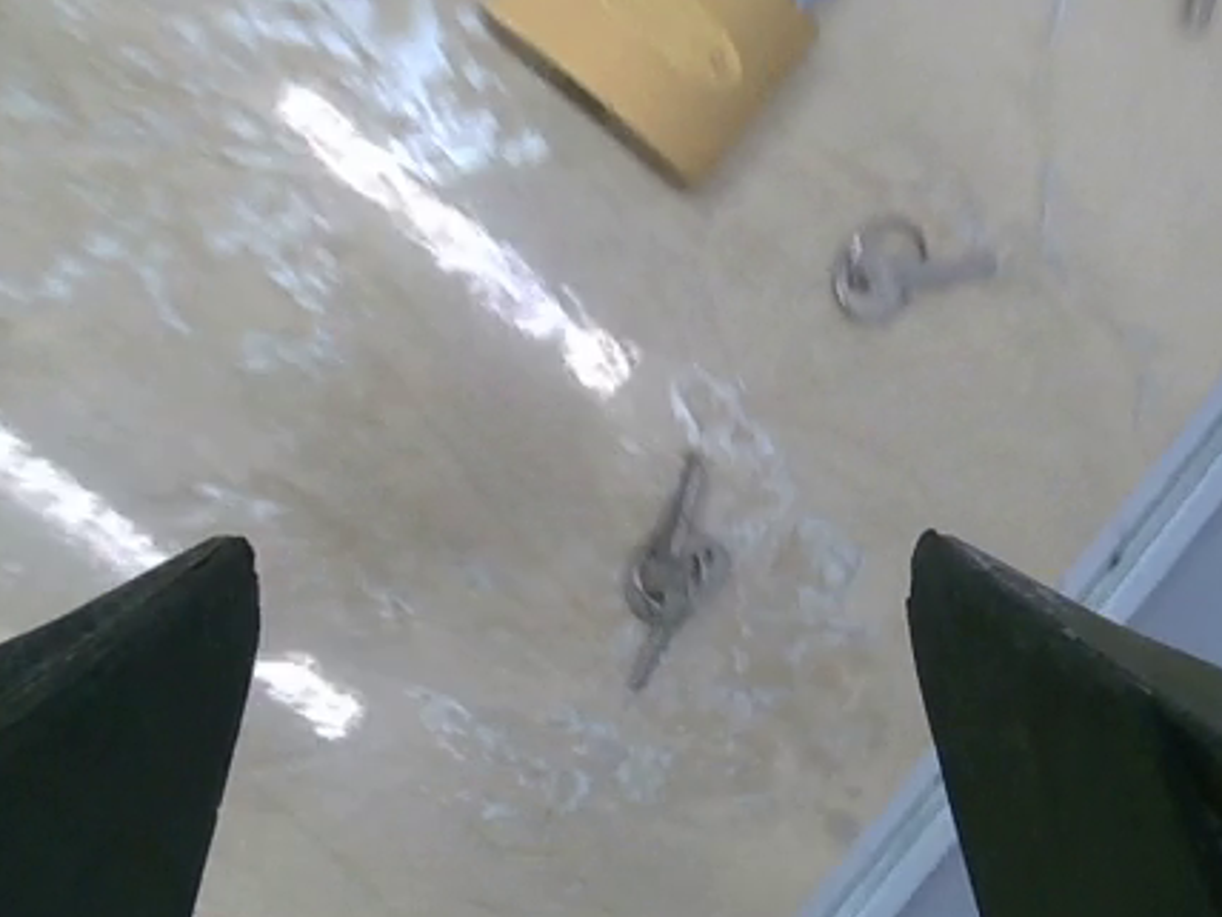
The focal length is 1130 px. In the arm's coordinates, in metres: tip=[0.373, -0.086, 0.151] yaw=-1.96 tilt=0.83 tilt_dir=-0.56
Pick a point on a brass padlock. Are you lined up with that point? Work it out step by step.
Brass padlock: at (640, 7)
Spot straight below the gripper: (489, 463)
Error right in the picture ≈ 0.034 m
Error up in the picture ≈ 0.109 m
Picture right, in the arm's axes = (cos(yaw), sin(yaw)) = (cos(-1.96), sin(-1.96)) = (-0.379, -0.925)
Picture up, in the arm's axes = (-sin(yaw), cos(yaw)) = (0.925, -0.379)
Move = error right * picture right + error up * picture up = 0.034 * (-0.379, -0.925) + 0.109 * (0.925, -0.379) = (0.088, -0.073) m
Target = tip + move = (0.373, -0.086) + (0.088, -0.073) = (0.461, -0.159) m
Distance to move = sqrt(0.088^2 + (-0.073)^2) = 0.114 m
Lined up (within 0.02 m)? 0.114 >= 0.02, so no
